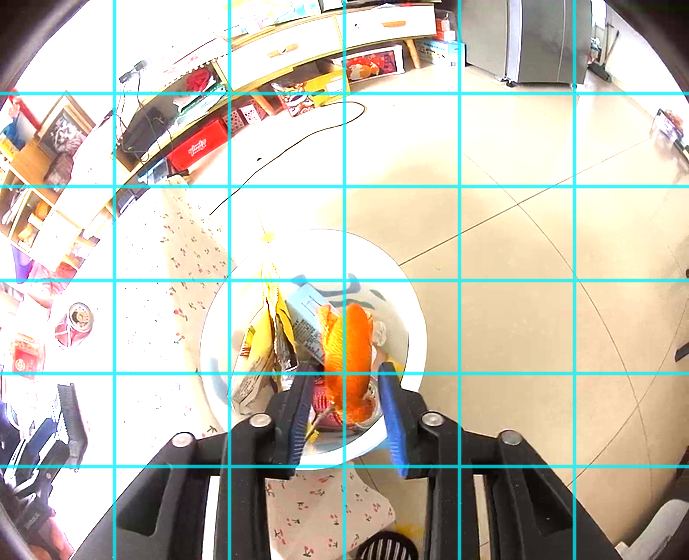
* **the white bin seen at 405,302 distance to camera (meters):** 0.173
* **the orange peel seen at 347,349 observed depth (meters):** 0.115
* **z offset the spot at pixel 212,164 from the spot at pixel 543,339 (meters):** 0.459
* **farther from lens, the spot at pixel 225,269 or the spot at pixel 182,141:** spot at pixel 182,141
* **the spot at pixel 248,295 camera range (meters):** 0.243
